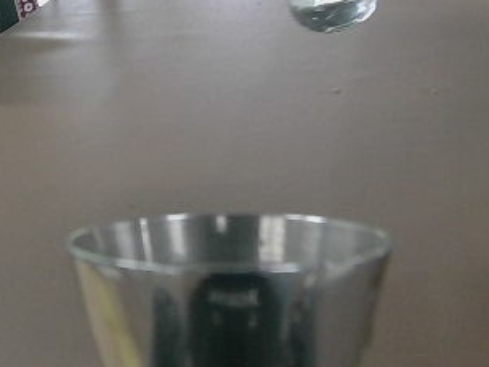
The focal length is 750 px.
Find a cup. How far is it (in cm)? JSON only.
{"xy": [231, 319], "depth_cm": 10.1}
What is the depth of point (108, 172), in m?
0.596
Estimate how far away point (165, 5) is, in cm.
102.4
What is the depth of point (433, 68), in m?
0.681
